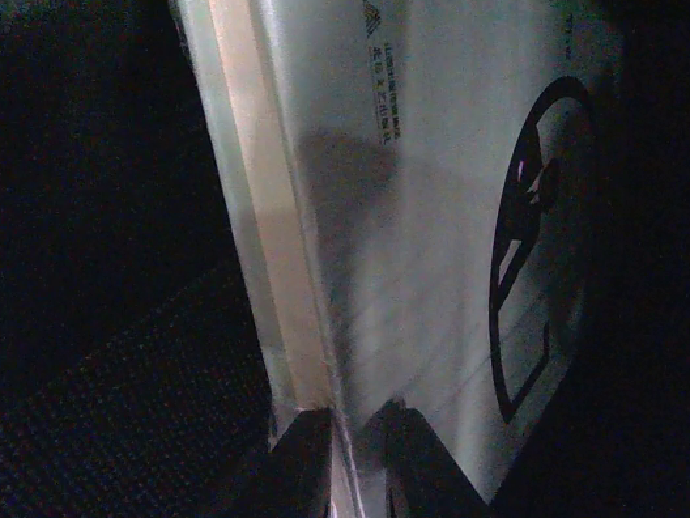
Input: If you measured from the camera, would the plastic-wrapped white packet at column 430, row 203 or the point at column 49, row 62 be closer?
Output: point at column 49, row 62
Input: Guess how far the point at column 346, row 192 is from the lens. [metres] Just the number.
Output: 0.085
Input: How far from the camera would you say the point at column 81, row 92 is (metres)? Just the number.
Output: 0.081
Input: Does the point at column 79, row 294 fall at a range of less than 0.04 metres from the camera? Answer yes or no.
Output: no
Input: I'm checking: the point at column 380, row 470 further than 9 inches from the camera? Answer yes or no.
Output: no
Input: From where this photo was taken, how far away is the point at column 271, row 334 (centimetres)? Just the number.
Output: 9.3
